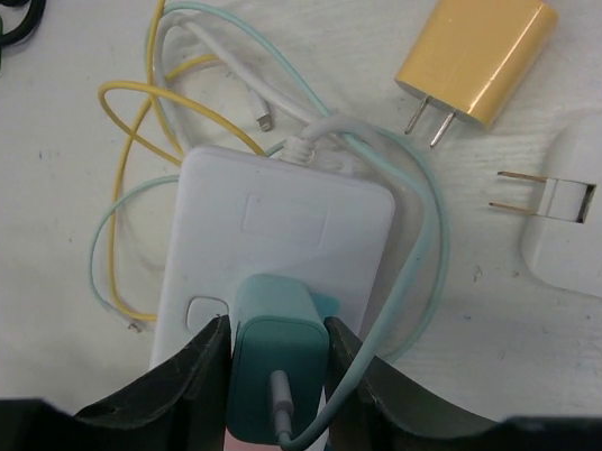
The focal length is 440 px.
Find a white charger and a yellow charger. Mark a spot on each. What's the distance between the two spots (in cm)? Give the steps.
White charger: pixel (576, 224), depth: about 16.9 cm
Yellow charger: pixel (475, 62), depth: about 16.3 cm
Gap across the image: about 7.3 cm
Depth gap = 16.9 - 16.3 = 0.6 cm
Total distance = sqrt(gap across the image^2 + depth gap^2) = sqrt(7.3^2 + 0.6^2) = 7.3 cm
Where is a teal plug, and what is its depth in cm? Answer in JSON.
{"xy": [273, 337], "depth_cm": 12.4}
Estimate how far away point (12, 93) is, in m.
0.309
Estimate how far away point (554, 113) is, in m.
0.174
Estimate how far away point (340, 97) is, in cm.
21.0
